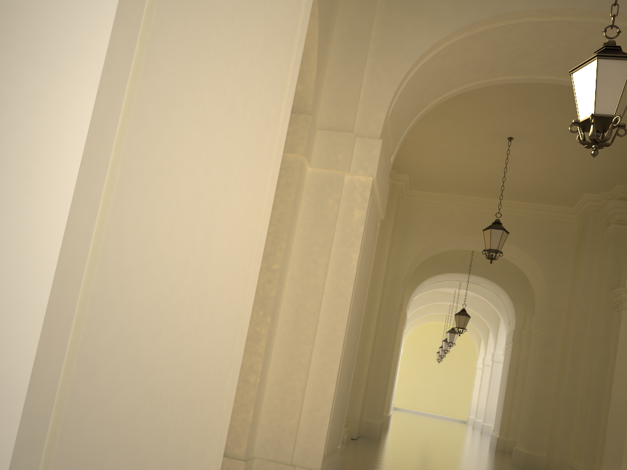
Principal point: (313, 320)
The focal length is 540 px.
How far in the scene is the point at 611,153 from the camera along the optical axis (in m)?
10.4

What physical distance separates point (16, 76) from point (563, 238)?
1413 centimetres

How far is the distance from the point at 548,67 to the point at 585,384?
7580 mm

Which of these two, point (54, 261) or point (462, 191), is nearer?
point (54, 261)

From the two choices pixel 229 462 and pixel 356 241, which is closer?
pixel 229 462

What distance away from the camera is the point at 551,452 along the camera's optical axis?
12.4m

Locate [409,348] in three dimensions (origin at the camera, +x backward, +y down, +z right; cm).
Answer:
(-4015, 210, 722)

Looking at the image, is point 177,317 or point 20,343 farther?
point 177,317

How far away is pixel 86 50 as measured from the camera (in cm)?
128

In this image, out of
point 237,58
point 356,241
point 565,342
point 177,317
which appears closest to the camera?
point 177,317

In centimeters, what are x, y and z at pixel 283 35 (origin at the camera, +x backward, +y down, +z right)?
(-241, -128, -13)

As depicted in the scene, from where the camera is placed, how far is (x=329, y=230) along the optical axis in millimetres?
5703

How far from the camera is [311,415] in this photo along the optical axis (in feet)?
18.3

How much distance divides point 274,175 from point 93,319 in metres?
1.45

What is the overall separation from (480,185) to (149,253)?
41.6ft

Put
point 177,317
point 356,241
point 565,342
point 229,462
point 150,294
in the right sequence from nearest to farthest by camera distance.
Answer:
point 150,294 → point 177,317 → point 229,462 → point 356,241 → point 565,342

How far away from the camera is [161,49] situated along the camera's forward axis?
1.49 meters

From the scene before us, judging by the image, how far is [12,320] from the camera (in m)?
1.22

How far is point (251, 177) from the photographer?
230 centimetres

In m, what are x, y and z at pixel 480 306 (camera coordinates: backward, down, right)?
(-26.84, -0.68, 8.38)

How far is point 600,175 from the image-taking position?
11.4 meters

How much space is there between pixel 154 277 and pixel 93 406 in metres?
0.43

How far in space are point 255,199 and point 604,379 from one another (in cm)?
1107
